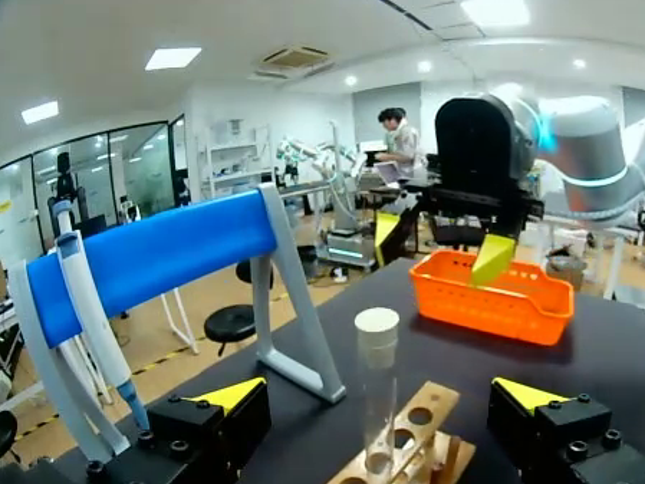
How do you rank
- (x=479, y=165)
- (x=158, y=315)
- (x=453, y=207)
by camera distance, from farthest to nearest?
(x=158, y=315) → (x=453, y=207) → (x=479, y=165)

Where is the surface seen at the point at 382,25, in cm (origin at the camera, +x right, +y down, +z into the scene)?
(54.5, -248.5, 277.7)

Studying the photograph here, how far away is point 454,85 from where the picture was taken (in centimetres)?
466.3

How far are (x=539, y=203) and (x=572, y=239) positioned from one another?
296.7 cm

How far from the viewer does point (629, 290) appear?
148.2cm

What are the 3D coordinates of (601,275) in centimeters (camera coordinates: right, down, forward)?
(262.9, 25.2, 199.8)

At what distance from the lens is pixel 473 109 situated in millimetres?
204

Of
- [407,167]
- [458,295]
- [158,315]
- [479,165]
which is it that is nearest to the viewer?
[479,165]

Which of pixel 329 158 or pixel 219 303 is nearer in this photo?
pixel 219 303

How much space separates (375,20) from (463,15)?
0.939 metres

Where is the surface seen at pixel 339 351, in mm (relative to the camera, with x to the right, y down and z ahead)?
(24, 173, 464)

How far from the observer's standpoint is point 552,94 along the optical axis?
11.250 ft

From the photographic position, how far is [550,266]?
5.675 feet

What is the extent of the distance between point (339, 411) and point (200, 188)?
4897 mm

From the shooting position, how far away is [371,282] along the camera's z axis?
2.302ft

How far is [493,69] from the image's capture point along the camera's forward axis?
3736 mm

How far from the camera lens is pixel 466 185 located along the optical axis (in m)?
0.240

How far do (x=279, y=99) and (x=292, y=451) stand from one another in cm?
578.7

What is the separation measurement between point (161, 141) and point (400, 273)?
5911mm

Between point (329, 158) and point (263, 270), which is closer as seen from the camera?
point (263, 270)

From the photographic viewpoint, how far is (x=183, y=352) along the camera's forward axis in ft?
5.981

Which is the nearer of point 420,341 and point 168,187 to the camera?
point 420,341

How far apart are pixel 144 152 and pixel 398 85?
16.595 feet
